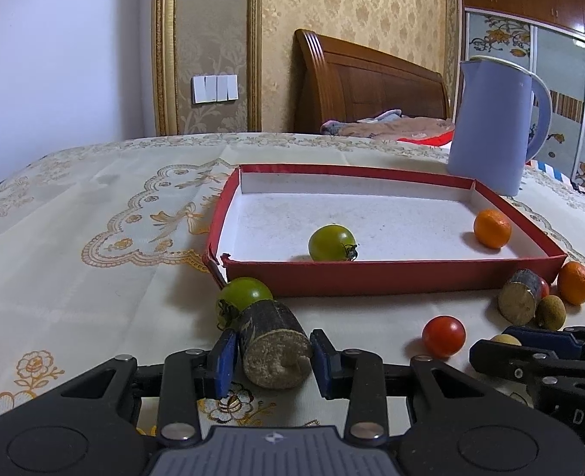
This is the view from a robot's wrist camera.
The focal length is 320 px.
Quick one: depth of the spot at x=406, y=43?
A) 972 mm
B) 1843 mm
B)
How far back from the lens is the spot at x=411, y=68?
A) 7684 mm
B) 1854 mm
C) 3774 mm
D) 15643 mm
B)
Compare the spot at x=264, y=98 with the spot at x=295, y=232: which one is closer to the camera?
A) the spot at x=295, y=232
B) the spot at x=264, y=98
A)
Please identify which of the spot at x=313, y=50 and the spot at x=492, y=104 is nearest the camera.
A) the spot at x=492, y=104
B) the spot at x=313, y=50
A)
